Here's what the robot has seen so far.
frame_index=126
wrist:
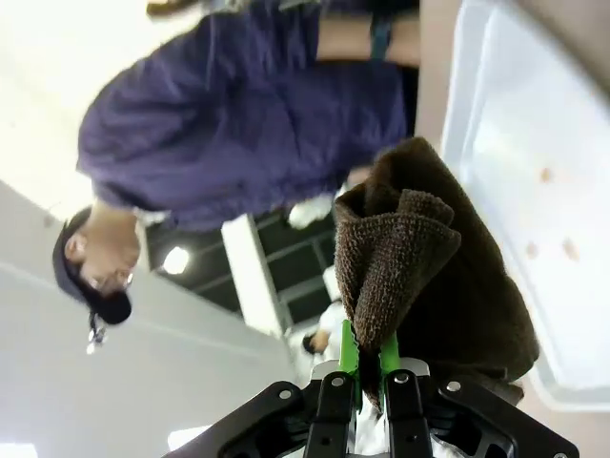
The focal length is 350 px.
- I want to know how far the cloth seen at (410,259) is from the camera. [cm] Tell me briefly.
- Roughly 11.5 cm from the viewpoint.
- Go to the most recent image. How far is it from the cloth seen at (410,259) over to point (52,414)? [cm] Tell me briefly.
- About 205.8 cm, straight-line.
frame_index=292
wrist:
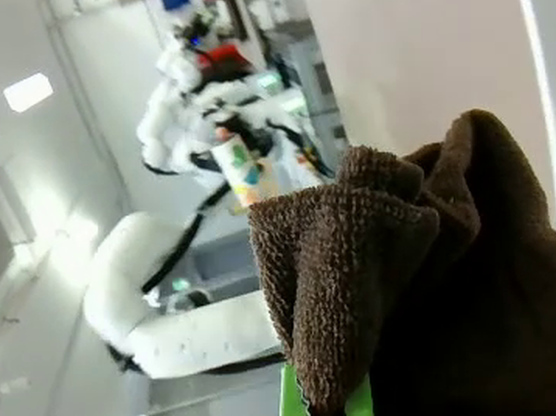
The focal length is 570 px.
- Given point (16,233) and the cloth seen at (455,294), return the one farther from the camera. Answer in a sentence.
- It would be point (16,233).
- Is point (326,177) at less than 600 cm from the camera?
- yep
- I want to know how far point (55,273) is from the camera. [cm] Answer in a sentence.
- It's roughly 375.1 cm from the lens.
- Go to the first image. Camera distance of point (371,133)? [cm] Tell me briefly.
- Looks like 59.7 cm.
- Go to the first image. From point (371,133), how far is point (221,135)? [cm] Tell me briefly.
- 26.3 cm
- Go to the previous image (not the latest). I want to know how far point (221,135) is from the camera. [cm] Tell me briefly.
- 55.7 cm, roughly.
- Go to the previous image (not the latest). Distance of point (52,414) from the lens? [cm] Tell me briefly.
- Somewhere near 134.9 cm.
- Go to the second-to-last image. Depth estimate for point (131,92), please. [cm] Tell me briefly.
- Roughly 48.9 cm from the viewpoint.
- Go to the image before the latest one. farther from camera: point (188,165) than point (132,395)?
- nope
